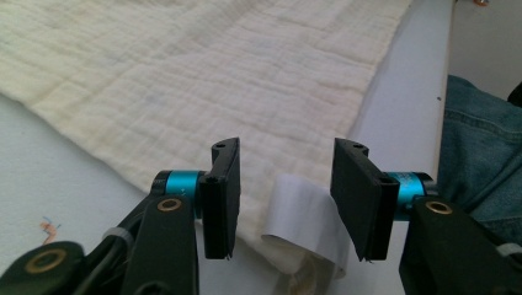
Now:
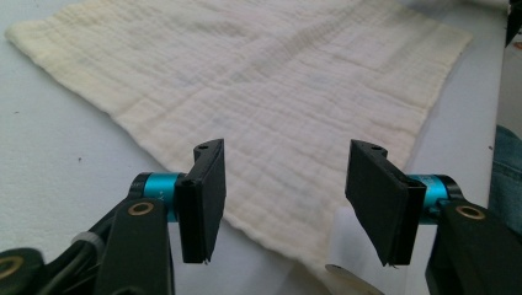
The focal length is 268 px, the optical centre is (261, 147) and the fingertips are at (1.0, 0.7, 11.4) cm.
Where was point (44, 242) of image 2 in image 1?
out of view
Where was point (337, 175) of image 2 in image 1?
[281, 141]
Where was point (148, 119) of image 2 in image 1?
[70, 104]
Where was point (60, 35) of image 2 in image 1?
out of view
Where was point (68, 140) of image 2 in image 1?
out of view
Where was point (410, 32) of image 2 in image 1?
out of view
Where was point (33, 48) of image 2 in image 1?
out of view
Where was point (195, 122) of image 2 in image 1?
[125, 102]
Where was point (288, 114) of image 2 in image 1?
[229, 84]
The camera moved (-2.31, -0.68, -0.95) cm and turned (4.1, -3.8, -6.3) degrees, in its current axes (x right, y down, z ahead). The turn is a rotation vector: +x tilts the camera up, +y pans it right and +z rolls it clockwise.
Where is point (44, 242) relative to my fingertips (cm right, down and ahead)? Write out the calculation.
Match in image 1: out of view, so can't triangulate
Depth by eye ≈ 11.9 cm
Right of the camera = (x − centre x) × depth / focal length = (44 − 261) × 11.9 / 268 = -9.6 cm
Down from the camera = (y − centre y) × depth / focal length = (242 − 147) × 11.9 / 268 = 4.2 cm
Offset = (right, down, depth) − fingertips = (-9.6, 4.2, 11.9) − (1.0, 0.7, 11.4) = (-10.6, 3.5, 0.5) cm
Between the fingers? no
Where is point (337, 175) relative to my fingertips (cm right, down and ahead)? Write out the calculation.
Match in image 1: (281, 141)
Lens distortion: small
With the camera's turn undone = (281, 141) rotated by (-4.1, 3.8, 6.3) degrees = (298, 163)
Disparity in x = 298 − 337 = -39 px
Pixels from centre = 298 − 261 = 37 px
Depth = (focal length × move right − pixels from centre × move ahead) / disparity = (268 × (-2.31) − 37 × (-0.95)) / (-39) = (-619.08 − (-35.15)) / (-39) = -583.93 / (-39) = 15.0 cm
Right of the camera = (x − centre x) × depth / focal length = (337 − 261) × 15.0 / 268 = 4.3 cm
Down from the camera = (y − centre y) × depth / focal length = (175 − 147) × 15.0 / 268 = 1.6 cm
Offset = (right, down, depth) − fingertips = (4.3, 1.6, 15.0) − (1.0, 0.7, 11.4) = (3.3, 0.9, 3.6) cm
Between the fingers? no
